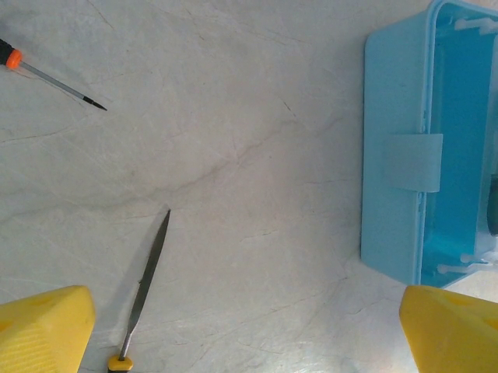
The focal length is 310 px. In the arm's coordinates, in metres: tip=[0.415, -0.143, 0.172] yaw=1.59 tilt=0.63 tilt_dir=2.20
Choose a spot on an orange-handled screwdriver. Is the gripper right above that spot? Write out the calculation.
Orange-handled screwdriver: pixel (54, 78)
Spot straight below the gripper: (140, 218)
Offset right in the picture ≈ -0.047 m
Offset up in the picture ≈ 0.093 m
Picture right, in the arm's axes = (cos(yaw), sin(yaw)) = (cos(1.59), sin(1.59)) = (-0.019, 1.000)
Picture up, in the arm's axes = (-sin(yaw), cos(yaw)) = (-1.000, -0.019)
Move = offset right × picture right + offset up × picture up = -0.047 × (-0.019, 1.000) + 0.093 × (-1.000, -0.019) = (-0.092, -0.049) m
Target = tip + move = (0.415, -0.143) + (-0.092, -0.049) = (0.323, -0.192) m
Distance to move = √((-0.092)² + (-0.049)²) = 0.104 m
Lined up (within 0.02 m)? 0.104 ≥ 0.02, so no
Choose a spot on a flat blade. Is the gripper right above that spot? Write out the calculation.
Flat blade: pixel (149, 280)
Spot straight below the gripper: (140, 218)
Offset right in the picture ≈ 0.005 m
Offset up in the picture ≈ -0.049 m
Picture right, in the arm's axes = (cos(yaw), sin(yaw)) = (cos(1.59), sin(1.59)) = (-0.019, 1.000)
Picture up, in the arm's axes = (-sin(yaw), cos(yaw)) = (-1.000, -0.019)
Move = offset right × picture right + offset up × picture up = 0.005 × (-0.019, 1.000) + (-0.049) × (-1.000, -0.019) = (0.049, 0.006) m
Target = tip + move = (0.415, -0.143) + (0.049, 0.006) = (0.464, -0.137) m
Distance to move = √(0.049² + 0.006²) = 0.049 m
Lined up (within 0.02 m)? 0.049 ≥ 0.02, so no
